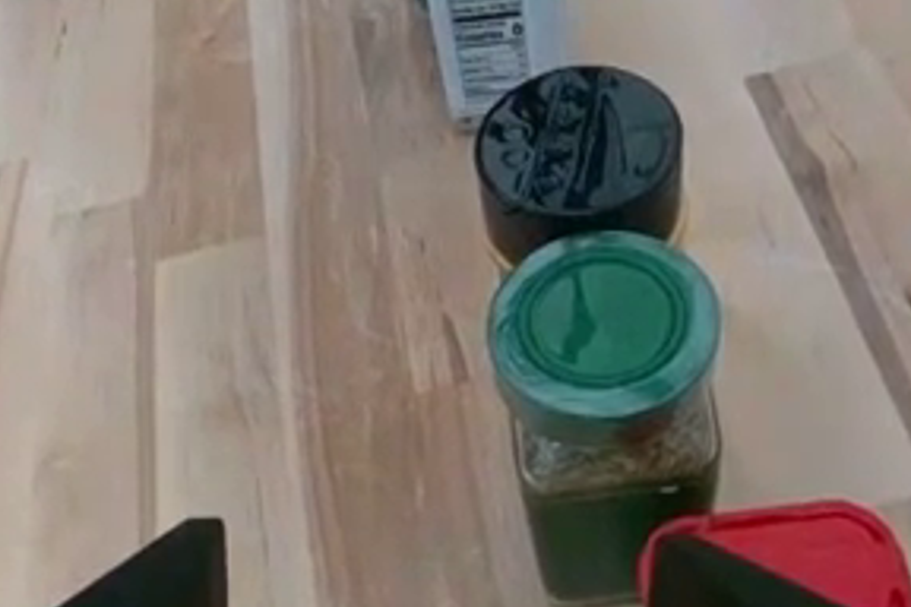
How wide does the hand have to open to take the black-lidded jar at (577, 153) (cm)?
4.3 cm.
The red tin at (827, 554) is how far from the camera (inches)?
7.6 in.
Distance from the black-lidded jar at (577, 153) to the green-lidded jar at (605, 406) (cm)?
6.0 cm.
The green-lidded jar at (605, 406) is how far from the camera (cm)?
19.2 cm.
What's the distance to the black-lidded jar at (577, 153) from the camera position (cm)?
21.9 cm.
